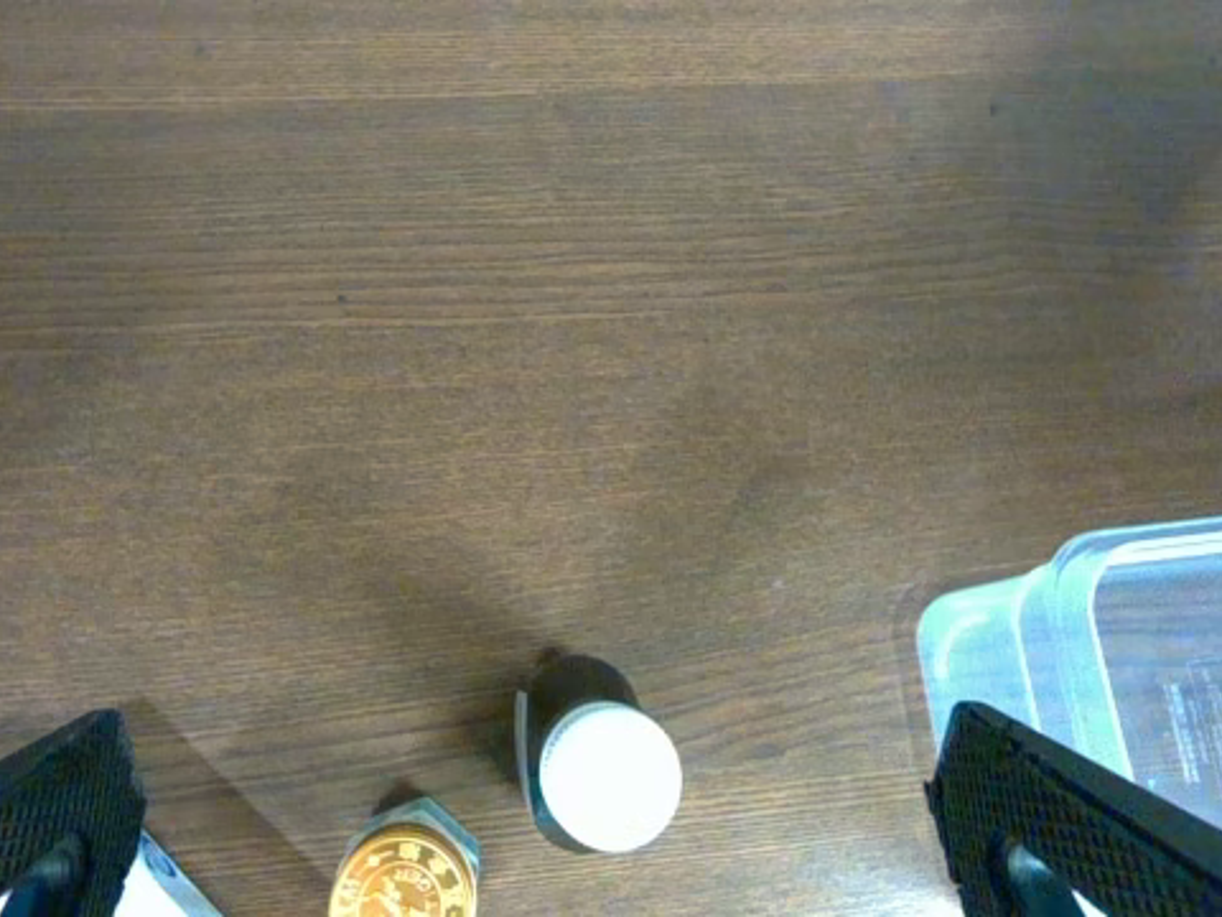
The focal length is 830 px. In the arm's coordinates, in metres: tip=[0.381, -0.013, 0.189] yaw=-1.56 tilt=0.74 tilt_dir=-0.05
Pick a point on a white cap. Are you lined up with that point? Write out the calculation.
White cap: at (612, 773)
Where the gripper would land if it went straight down: (506, 715)
Offset right in the picture ≈ 0.021 m
Offset up in the picture ≈ -0.009 m
Picture right, in the arm's axes = (cos(yaw), sin(yaw)) = (cos(-1.56), sin(-1.56)) = (0.011, -1.000)
Picture up, in the arm's axes = (-sin(yaw), cos(yaw)) = (1.000, 0.011)
Move = offset right * picture right + offset up * picture up = 0.021 * (0.011, -1.000) + (-0.009) * (1.000, 0.011) = (-0.009, -0.021) m
Target = tip + move = (0.381, -0.013) + (-0.009, -0.021) = (0.372, -0.034) m
Distance to move = sqrt((-0.009)^2 + (-0.021)^2) = 0.023 m
Lined up (within 0.02 m)? 0.023 >= 0.02, so no
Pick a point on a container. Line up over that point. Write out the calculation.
Container: at (1167, 648)
Where the gripper would land if it went straight down: (506, 715)
Offset right in the picture ≈ 0.248 m
Offset up in the picture ≈ 0.025 m
Picture right, in the arm's axes = (cos(yaw), sin(yaw)) = (cos(-1.56), sin(-1.56)) = (0.011, -1.000)
Picture up, in the arm's axes = (-sin(yaw), cos(yaw)) = (1.000, 0.011)
Move = offset right * picture right + offset up * picture up = 0.248 * (0.011, -1.000) + 0.025 * (1.000, 0.011) = (0.028, -0.248) m
Target = tip + move = (0.381, -0.013) + (0.028, -0.248) = (0.409, -0.261) m
Distance to move = sqrt(0.028^2 + (-0.248)^2) = 0.250 m
Lined up before moving (within 0.02 m)? 0.250 >= 0.02, so no
